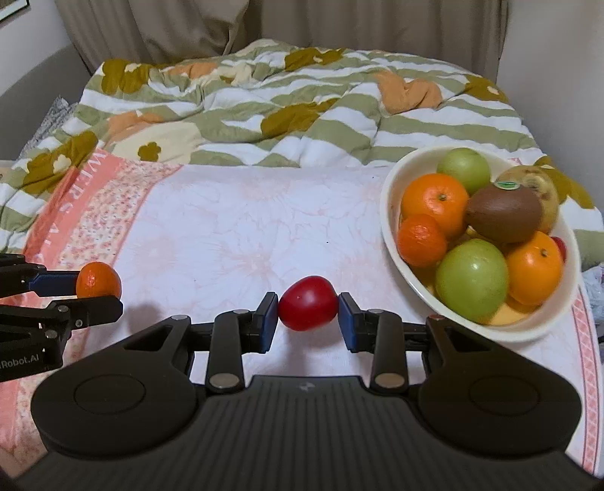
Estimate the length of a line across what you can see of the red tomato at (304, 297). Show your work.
True span ≈ 2.5 cm
Edge pixels: (297, 281), (317, 326)
Span in pixels = √((317 − 297)² + (326 − 281)²) = 49 px
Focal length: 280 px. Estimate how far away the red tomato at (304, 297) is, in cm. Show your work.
Distance = focal length × true span / span in pixels = 280 × 2.5 / 49 = 14.3 cm
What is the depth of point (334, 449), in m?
0.037
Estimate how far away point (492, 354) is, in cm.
5.8
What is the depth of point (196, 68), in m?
0.849
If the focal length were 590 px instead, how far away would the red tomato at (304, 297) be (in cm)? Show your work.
Distance = focal length × true span / span in pixels = 590 × 2.5 / 49 = 30.1 cm
